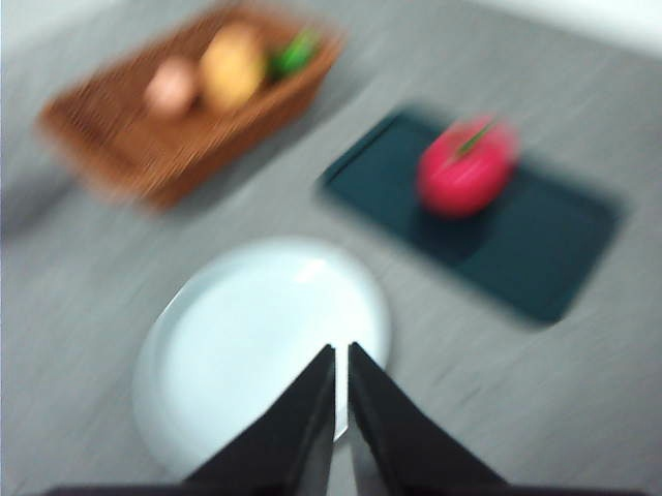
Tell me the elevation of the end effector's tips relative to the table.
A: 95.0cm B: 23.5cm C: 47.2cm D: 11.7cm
B
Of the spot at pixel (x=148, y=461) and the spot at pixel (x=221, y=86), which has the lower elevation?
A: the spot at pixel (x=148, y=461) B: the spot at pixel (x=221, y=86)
A
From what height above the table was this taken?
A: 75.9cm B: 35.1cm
B
